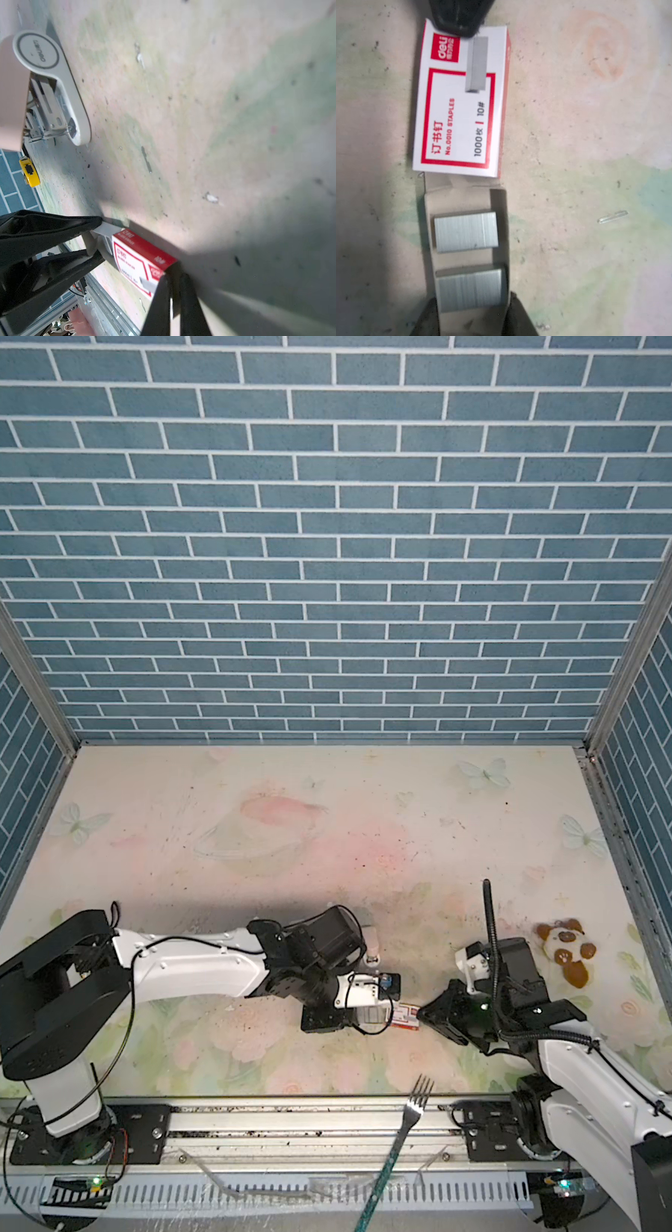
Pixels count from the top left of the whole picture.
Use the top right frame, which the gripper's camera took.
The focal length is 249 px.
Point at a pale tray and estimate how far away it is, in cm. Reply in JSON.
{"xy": [464, 190], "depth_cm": 9.0}
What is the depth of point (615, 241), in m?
0.100
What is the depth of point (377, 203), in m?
0.099
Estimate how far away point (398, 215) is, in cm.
9.9
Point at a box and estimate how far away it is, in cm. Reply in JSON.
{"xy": [460, 102], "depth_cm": 8.9}
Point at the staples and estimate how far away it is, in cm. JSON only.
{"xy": [466, 237], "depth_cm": 8.4}
